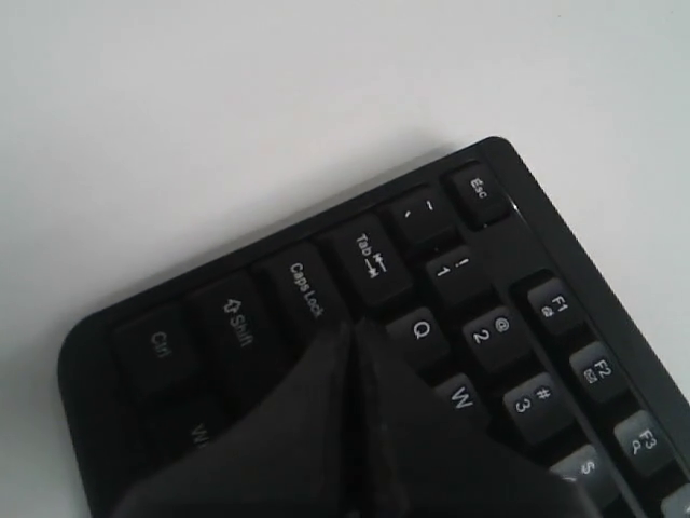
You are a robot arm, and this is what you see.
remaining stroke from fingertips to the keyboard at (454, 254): 1.3 inches.
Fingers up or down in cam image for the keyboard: Up.
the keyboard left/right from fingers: Right by 1.1 inches.
